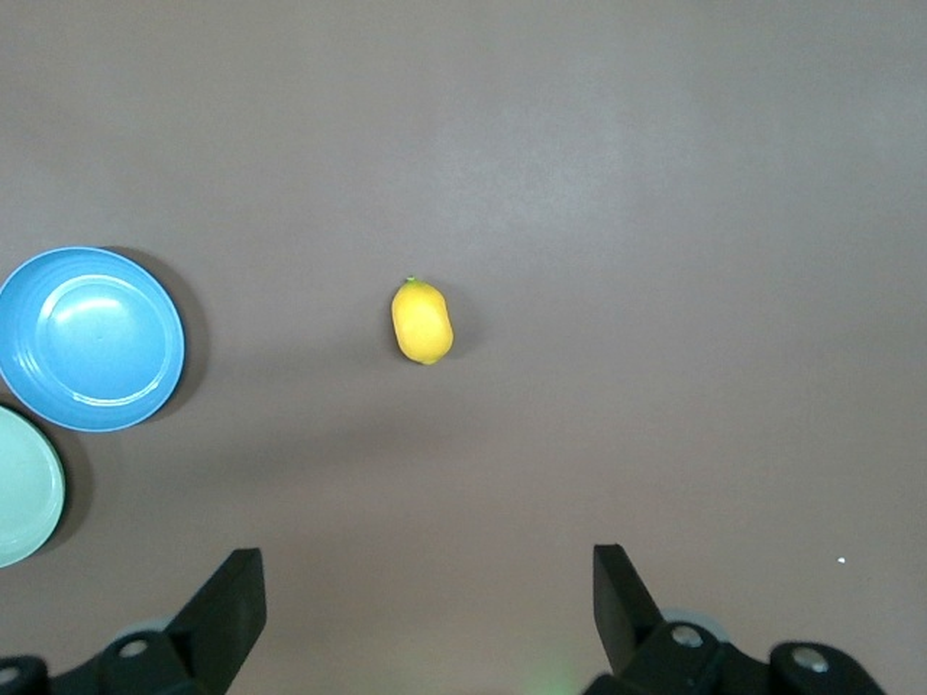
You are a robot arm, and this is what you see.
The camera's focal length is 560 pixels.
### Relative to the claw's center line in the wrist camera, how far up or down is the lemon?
Up 5.5 cm.

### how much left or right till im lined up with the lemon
Left 3.2 cm.

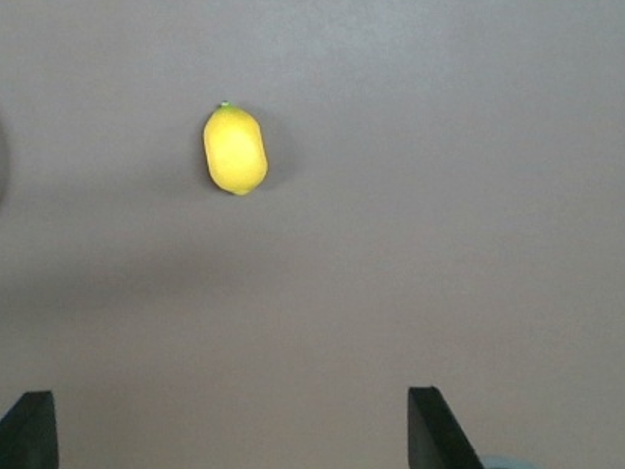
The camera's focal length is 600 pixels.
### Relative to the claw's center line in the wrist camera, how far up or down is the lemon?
Up 5.2 cm.

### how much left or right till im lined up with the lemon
Left 2.3 cm.

